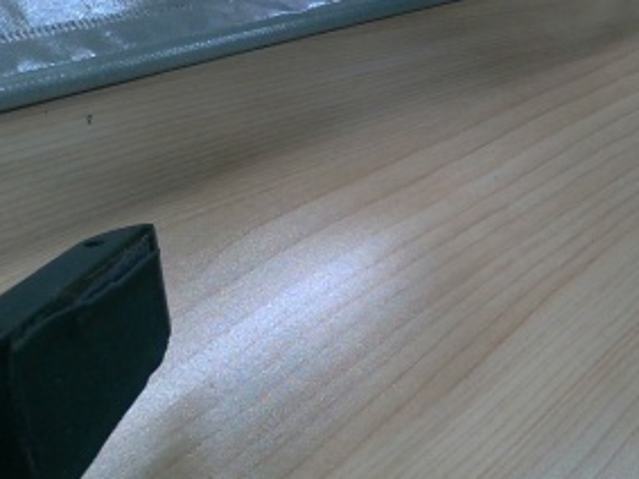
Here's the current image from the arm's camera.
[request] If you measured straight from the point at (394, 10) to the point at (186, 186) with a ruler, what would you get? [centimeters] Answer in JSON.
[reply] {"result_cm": 13.8}
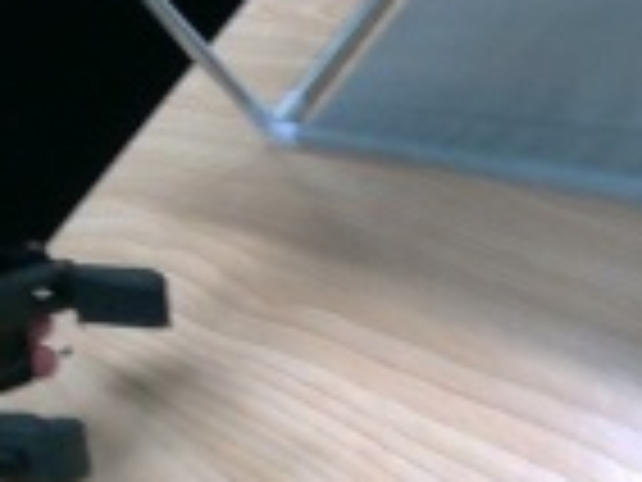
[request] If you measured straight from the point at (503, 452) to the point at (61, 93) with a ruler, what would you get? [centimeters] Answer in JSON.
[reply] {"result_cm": 114.8}
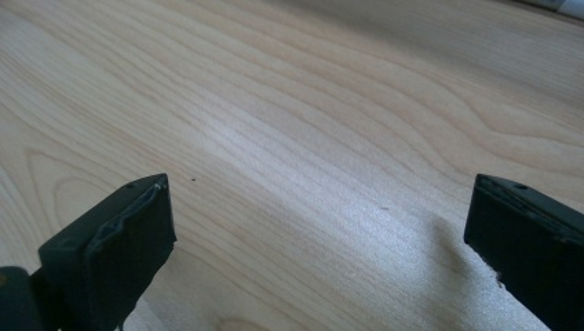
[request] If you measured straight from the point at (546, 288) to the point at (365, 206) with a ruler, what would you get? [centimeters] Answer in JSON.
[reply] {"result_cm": 5.8}
